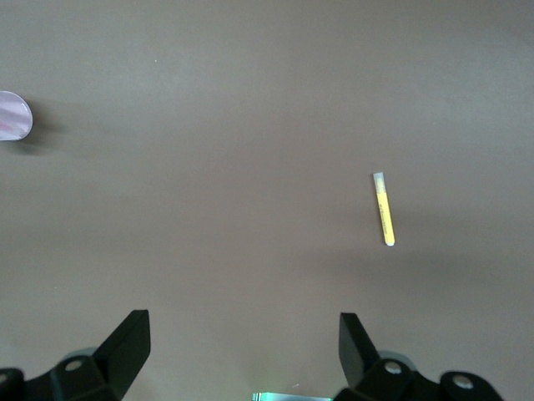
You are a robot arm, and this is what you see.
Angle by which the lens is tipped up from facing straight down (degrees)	13°
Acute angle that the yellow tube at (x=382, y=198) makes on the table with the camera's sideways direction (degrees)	75°
